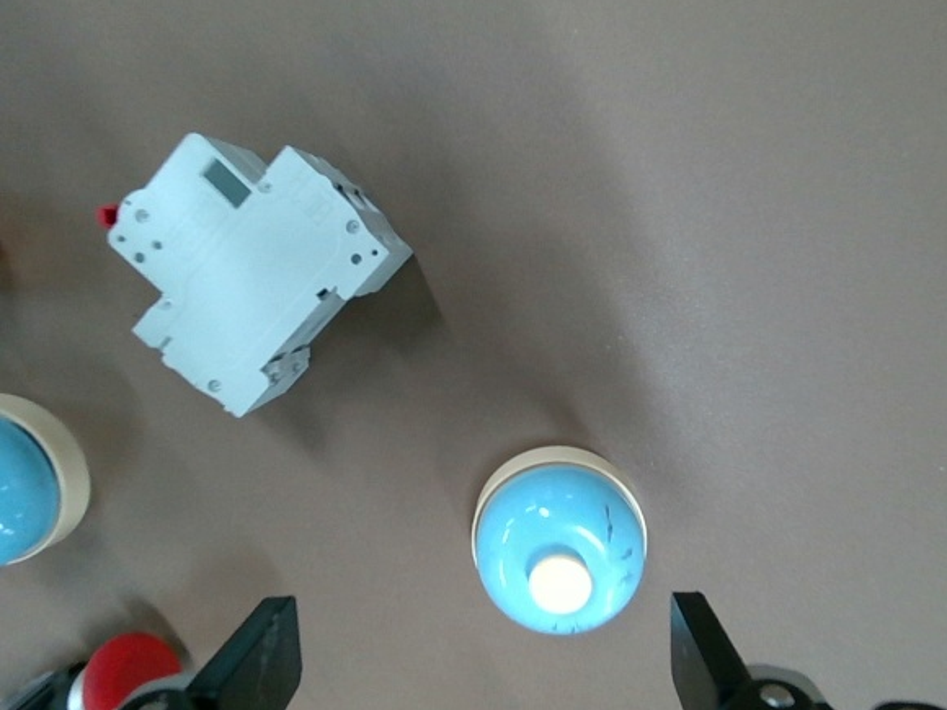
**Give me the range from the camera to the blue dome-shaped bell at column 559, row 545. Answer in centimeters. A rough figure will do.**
20 centimeters.

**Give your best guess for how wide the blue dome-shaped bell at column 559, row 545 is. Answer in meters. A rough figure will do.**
It's about 0.06 meters across.

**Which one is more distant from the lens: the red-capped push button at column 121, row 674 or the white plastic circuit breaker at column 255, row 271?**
Probably the red-capped push button.

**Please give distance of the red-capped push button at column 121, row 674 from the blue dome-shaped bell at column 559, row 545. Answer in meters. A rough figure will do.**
Just about 0.17 meters.

